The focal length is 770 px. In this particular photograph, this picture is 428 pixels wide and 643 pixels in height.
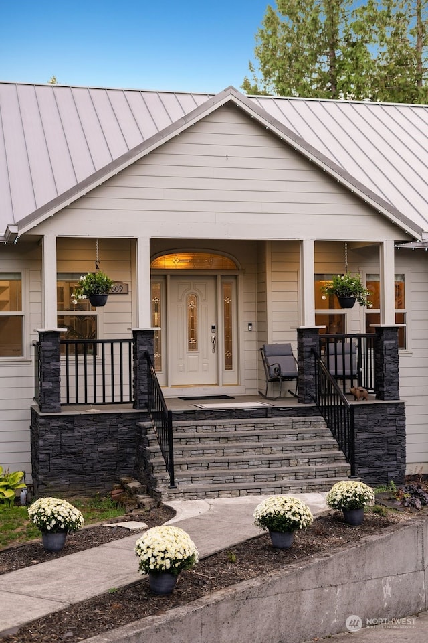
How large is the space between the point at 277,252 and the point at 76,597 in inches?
325

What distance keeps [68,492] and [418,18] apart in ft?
76.2

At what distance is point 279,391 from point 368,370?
4.91ft

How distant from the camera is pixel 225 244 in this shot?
13719 mm

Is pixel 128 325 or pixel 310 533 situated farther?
pixel 128 325

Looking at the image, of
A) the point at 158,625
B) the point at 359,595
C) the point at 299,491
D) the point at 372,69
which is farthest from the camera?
the point at 372,69

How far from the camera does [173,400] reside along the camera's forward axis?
1260cm

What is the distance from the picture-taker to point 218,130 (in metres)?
11.4

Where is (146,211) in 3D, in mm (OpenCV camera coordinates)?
(-978, -1586, 11148)

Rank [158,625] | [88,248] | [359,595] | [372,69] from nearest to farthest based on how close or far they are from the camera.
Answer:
[158,625] < [359,595] < [88,248] < [372,69]

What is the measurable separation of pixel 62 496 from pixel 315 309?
548 centimetres

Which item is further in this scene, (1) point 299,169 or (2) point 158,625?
(1) point 299,169

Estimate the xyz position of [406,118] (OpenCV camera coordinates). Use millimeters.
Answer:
(4139, -4340, 16594)

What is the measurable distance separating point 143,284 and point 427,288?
5.41 metres

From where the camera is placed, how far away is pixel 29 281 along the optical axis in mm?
12039

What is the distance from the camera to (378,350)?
11.9 metres

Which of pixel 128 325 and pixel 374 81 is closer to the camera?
pixel 128 325

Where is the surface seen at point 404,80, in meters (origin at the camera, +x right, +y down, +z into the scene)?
(6.59, -8.32, 26.69)

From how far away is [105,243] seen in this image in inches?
495

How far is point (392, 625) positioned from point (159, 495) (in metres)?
3.41

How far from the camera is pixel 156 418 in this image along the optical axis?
10398mm

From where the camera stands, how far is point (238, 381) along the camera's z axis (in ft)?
45.1

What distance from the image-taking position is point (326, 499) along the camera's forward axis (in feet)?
27.2
